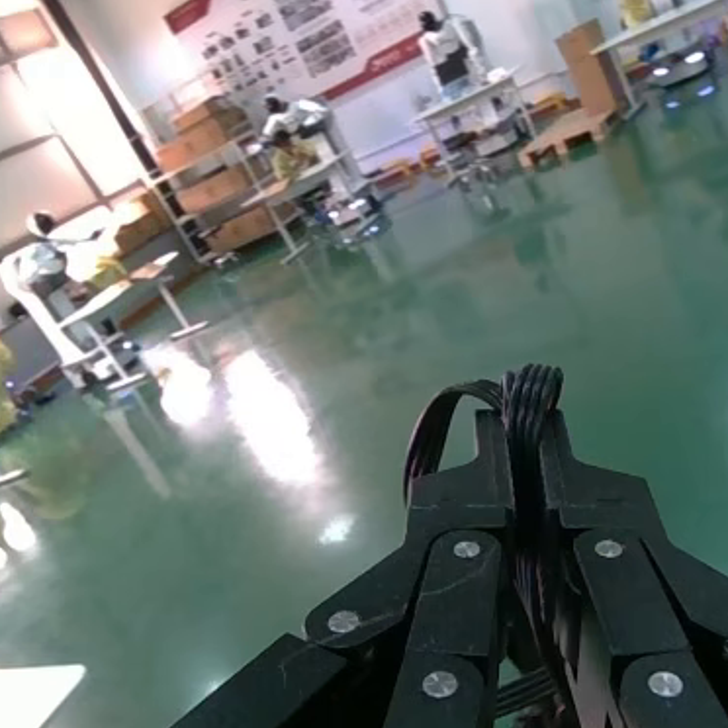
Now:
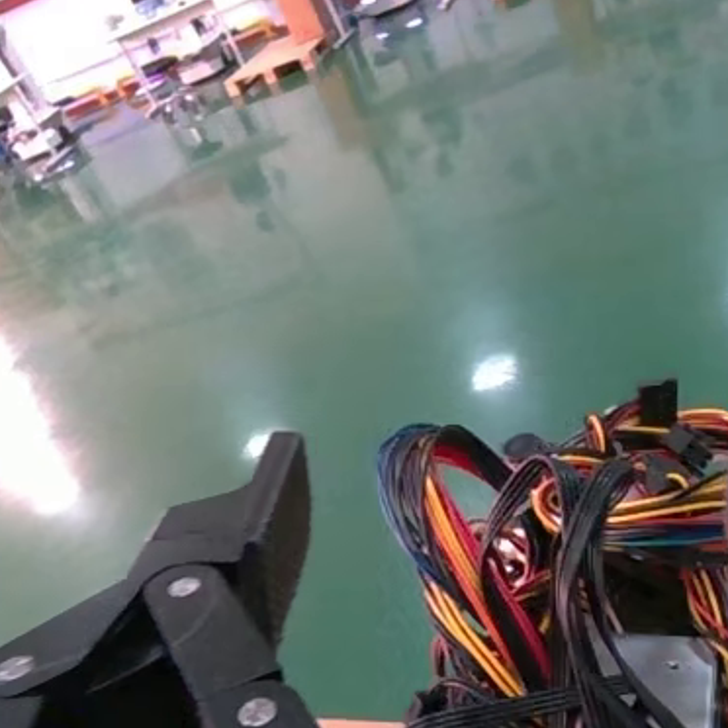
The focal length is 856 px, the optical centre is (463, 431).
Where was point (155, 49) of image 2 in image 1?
[456, 125]
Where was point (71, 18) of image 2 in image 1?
[387, 101]
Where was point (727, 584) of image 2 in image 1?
out of view
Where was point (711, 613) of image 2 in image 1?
out of view
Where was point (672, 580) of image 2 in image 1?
out of view
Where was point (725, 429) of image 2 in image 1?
out of view
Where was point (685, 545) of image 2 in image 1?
out of view
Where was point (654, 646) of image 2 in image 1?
out of view
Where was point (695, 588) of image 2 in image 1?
out of view
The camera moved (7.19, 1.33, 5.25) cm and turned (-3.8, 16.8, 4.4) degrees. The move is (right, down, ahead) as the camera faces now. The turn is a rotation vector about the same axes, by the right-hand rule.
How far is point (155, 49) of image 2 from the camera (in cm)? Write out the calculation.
In image 1: (456, 125)
Lens distortion: small
With the camera's turn undone = (456, 125) rotated by (3.8, -16.8, -4.4) degrees = (165, 53)
Disparity in x = 165 − 155 = 10 px
Pixels from centre = 165 − 463 = -298 px
Depth = (focal length × move right − pixels from centre × move ahead) ÷ disparity = (856 × 7.19 − (-298) × 5.25) ÷ 10 = (6154.64 − (-1564.5)) ÷ 10 = 7719.14 ÷ 10 = 771.9 cm
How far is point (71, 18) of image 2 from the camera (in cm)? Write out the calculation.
In image 1: (387, 101)
Lens distortion: small
With the camera's turn undone = (387, 101) rotated by (3.8, -16.8, -4.4) degrees = (82, 22)
Disparity in x = 82 − 71 = 11 px
Pixels from centre = 82 − 463 = -381 px
Depth = (focal length × move right − pixels from centre × move ahead) ÷ disparity = (856 × 7.19 − (-381) × 5.25) ÷ 11 = (6154.64 − (-2000.25)) ÷ 11 = 8154.89 ÷ 11 = 741.4 cm
